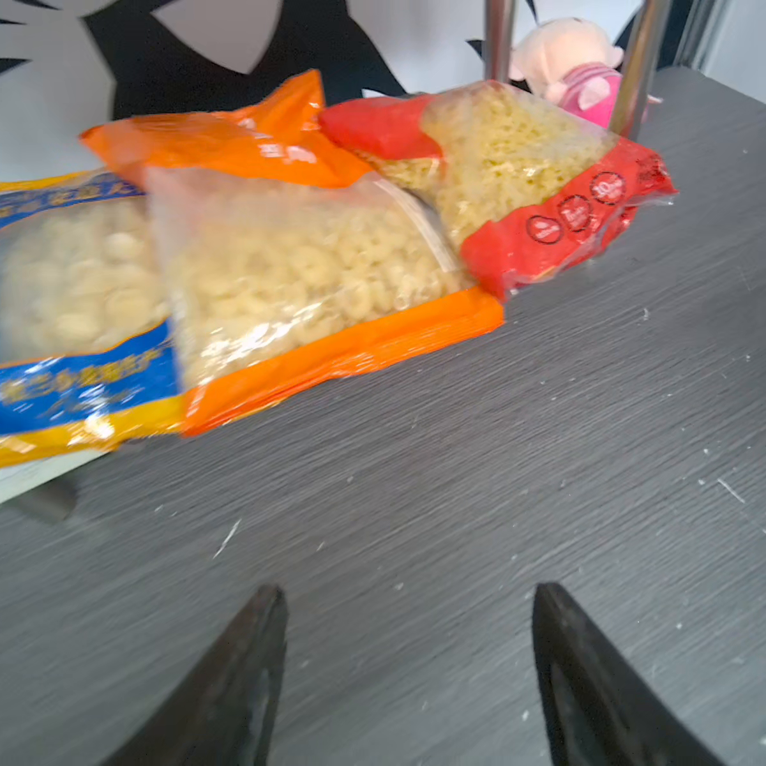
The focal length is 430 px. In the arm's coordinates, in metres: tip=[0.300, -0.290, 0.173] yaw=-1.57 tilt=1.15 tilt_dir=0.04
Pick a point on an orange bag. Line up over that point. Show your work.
Orange bag: pixel (320, 283)
Going straight down, the gripper lands at: (429, 686)
Offset right in the image ≈ -0.045 m
Offset up in the image ≈ 0.154 m
Image right, in the arm's axes = (cos(yaw), sin(yaw)) = (cos(-1.57), sin(-1.57)) = (0.001, -1.000)
Image up, in the arm's axes = (-sin(yaw), cos(yaw)) = (1.000, 0.001)
Move = offset right × image right + offset up × image up = -0.045 × (0.001, -1.000) + 0.154 × (1.000, 0.001) = (0.154, 0.045) m
Goal = tip + move = (0.300, -0.290) + (0.154, 0.045) = (0.454, -0.245) m
Distance to move = √(0.154² + 0.045²) = 0.160 m
Already lined up (within 0.02 m)? 0.160 ≥ 0.02, so no
